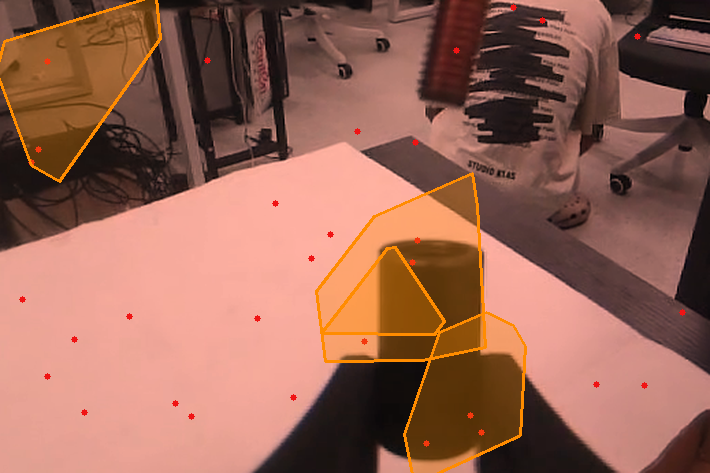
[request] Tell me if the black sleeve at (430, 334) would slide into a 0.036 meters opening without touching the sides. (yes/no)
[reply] yes
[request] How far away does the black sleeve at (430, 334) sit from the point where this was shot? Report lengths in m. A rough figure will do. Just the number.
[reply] 0.11
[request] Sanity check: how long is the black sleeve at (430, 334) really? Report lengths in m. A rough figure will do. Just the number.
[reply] 0.04
